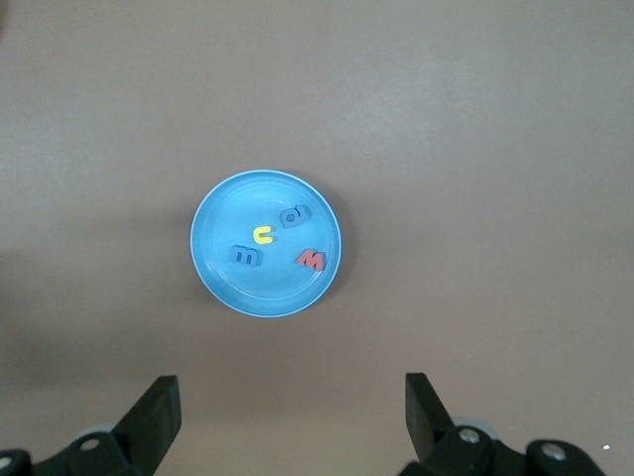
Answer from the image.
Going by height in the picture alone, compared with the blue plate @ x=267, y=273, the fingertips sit lower.
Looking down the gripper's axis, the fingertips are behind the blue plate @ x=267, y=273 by 0.362 metres.
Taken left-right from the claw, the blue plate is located 0.056 metres to the left.
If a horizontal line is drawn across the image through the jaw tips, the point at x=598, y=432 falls below it.
